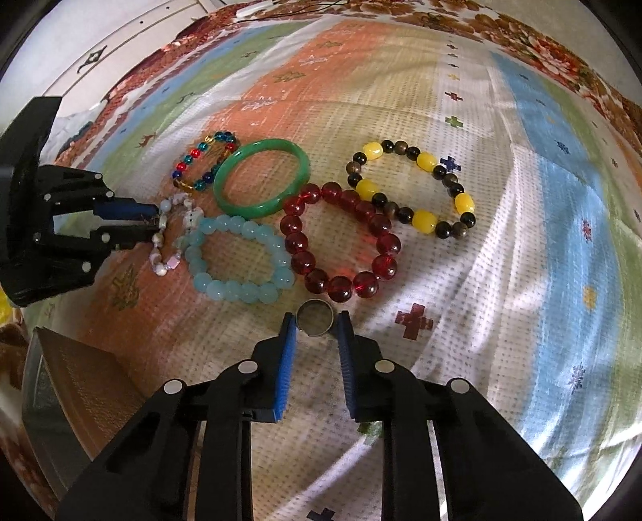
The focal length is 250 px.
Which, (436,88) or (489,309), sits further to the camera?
(436,88)

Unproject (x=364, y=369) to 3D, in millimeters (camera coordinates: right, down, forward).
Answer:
(15, 37, 78)

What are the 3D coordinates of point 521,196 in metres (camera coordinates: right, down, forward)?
(0.144, -0.048, 0.128)

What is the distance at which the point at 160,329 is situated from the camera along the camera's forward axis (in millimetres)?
127

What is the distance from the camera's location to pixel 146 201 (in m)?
0.17

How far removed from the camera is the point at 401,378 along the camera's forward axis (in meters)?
0.07

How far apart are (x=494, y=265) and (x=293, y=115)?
0.20 m

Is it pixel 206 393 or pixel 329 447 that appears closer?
pixel 206 393

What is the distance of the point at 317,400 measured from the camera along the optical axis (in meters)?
0.10

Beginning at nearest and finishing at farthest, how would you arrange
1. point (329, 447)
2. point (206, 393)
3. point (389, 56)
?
point (206, 393), point (329, 447), point (389, 56)

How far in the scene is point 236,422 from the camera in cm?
5.2

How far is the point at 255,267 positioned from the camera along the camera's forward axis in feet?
0.45

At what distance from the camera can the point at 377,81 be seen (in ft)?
0.66

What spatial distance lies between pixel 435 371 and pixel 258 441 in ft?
0.30

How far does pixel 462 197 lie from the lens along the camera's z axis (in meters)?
0.13

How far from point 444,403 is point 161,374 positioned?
0.479 feet

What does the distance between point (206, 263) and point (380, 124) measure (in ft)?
0.54

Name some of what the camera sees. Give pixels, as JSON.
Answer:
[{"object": "wooden box", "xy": [80, 381]}, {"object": "charm bracelet", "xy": [167, 241]}, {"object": "red bead bracelet", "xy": [341, 245]}, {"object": "plain metal ring", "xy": [315, 333]}]
